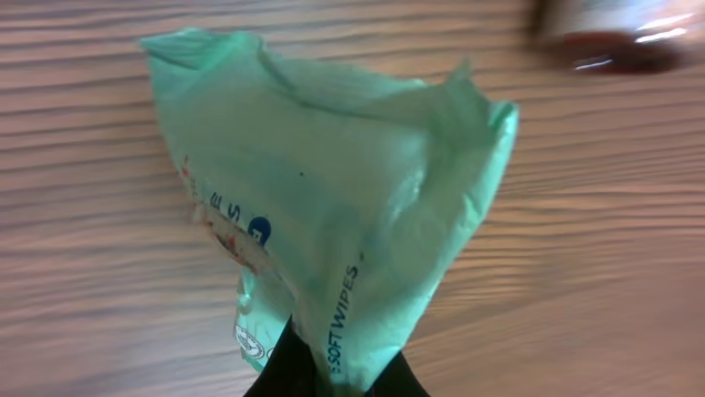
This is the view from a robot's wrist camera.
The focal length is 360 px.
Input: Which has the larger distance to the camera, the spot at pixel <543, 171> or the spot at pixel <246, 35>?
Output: The spot at pixel <543, 171> is more distant.
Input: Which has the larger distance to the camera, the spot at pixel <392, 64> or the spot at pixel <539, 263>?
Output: The spot at pixel <539, 263> is more distant.
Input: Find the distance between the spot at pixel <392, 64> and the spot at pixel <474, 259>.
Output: Best guess: 12.6 centimeters.
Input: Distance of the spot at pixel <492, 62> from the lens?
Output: Somewhere near 19.4 centimeters.
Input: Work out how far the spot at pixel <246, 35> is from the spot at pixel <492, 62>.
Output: It comes to 12.9 centimeters.
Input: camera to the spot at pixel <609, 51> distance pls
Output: The depth is 19.1 centimeters.
